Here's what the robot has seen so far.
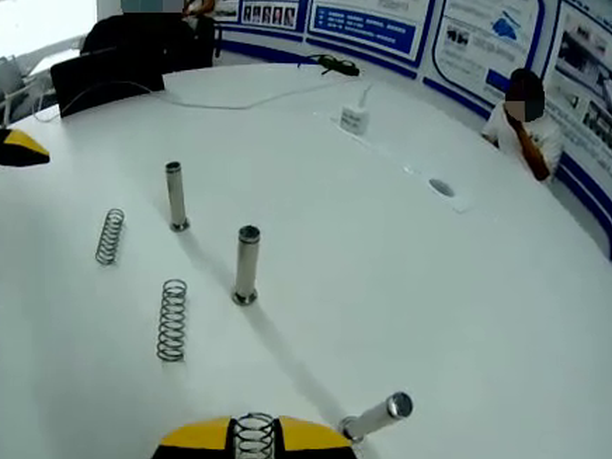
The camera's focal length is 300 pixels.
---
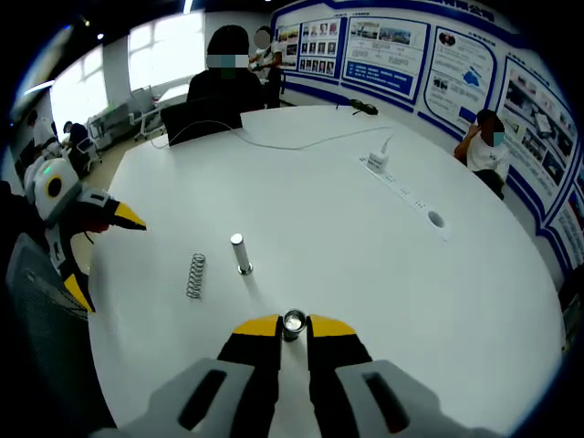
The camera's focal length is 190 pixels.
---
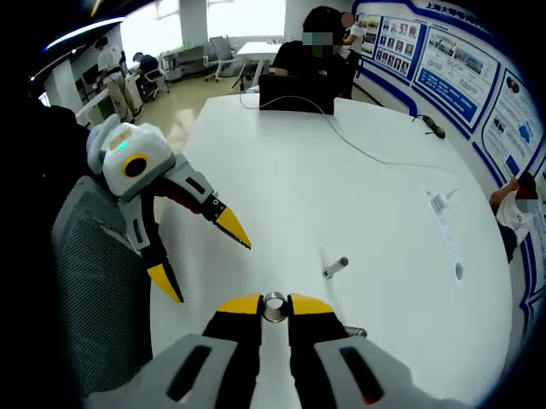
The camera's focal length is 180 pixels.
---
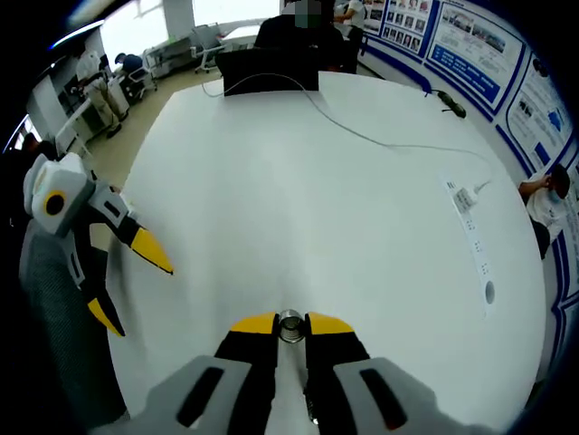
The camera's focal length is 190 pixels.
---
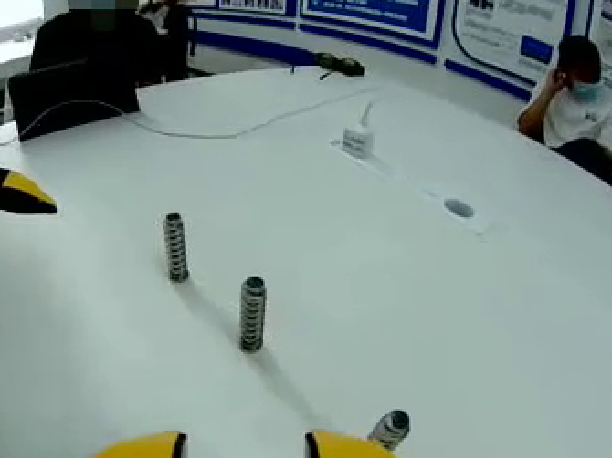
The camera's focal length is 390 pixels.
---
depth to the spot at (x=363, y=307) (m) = 0.294
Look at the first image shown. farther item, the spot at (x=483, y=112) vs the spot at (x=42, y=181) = spot at (x=483, y=112)
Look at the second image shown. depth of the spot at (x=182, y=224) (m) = 0.248
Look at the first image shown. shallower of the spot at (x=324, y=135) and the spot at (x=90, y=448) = spot at (x=90, y=448)
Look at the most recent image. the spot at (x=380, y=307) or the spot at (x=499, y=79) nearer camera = spot at (x=380, y=307)
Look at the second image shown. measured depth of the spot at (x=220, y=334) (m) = 0.158
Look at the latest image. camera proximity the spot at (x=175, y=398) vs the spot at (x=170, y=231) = spot at (x=175, y=398)
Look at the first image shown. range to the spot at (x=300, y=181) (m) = 0.311
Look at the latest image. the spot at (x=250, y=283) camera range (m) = 0.222
